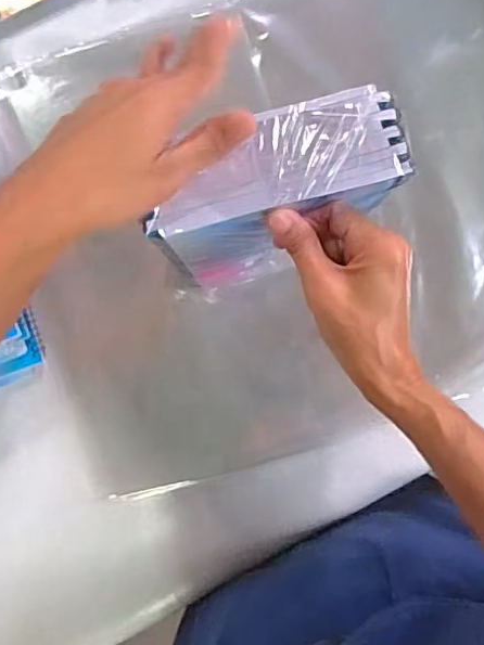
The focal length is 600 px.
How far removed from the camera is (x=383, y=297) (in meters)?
0.33

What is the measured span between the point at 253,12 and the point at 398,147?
11.43 inches

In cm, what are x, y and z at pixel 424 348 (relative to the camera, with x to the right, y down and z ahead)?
(15.9, 1.7, 52.5)

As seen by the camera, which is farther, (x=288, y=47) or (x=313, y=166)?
(x=288, y=47)

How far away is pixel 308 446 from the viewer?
1.735ft

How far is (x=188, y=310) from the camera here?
53.7cm

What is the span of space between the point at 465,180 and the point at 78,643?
0.50 m

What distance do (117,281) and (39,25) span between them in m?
0.25

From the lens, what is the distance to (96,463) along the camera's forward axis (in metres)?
0.54

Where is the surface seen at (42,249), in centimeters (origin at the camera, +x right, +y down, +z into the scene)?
(-8.6, -3.4, 26.1)

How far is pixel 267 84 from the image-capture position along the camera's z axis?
536 millimetres

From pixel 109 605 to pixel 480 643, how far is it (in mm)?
340

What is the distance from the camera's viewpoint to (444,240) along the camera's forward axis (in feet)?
1.71

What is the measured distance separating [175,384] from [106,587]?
0.17m

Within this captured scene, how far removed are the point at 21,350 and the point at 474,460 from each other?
36.1 cm

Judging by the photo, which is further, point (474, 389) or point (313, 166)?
point (474, 389)

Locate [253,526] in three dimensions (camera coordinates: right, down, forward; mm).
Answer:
(10, 163, 529)

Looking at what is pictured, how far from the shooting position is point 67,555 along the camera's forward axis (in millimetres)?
536

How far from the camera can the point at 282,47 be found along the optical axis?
533 mm

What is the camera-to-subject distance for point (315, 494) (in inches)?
20.74
